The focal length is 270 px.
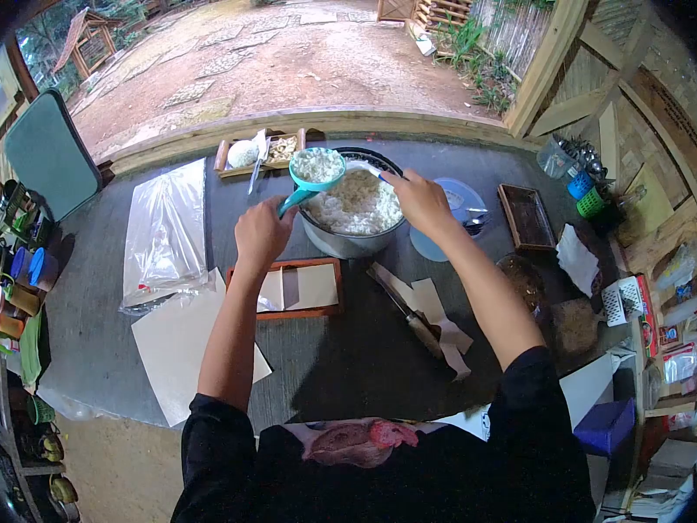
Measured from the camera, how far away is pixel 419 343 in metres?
0.505

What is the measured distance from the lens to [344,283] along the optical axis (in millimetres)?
561

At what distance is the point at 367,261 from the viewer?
590mm

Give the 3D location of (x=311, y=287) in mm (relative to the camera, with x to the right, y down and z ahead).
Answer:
(-77, 54, 550)

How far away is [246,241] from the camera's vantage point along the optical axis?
371 mm

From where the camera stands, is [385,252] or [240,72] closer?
[385,252]

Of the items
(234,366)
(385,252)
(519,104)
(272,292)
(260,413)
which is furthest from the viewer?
(519,104)

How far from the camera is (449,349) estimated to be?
1.636ft

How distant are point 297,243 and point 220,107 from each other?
2.778m

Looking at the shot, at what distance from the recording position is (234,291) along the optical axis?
0.341 metres

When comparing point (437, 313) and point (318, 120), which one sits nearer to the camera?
point (437, 313)

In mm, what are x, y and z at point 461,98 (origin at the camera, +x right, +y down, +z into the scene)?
(1376, -1990, 2605)

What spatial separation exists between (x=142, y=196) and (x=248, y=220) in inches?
22.35

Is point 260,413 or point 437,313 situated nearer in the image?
point 260,413

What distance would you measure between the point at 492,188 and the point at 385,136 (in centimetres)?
36.9

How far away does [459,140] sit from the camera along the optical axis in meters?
0.780

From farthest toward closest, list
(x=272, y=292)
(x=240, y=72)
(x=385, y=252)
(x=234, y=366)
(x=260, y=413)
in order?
(x=240, y=72), (x=385, y=252), (x=272, y=292), (x=260, y=413), (x=234, y=366)

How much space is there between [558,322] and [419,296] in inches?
16.07

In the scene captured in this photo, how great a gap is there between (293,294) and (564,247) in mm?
793

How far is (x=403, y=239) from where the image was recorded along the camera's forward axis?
61.8 centimetres

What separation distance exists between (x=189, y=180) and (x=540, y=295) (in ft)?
3.361

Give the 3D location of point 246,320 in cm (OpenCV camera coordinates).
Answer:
(-13.8, 8.0, 33.9)

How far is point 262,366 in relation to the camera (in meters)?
0.482
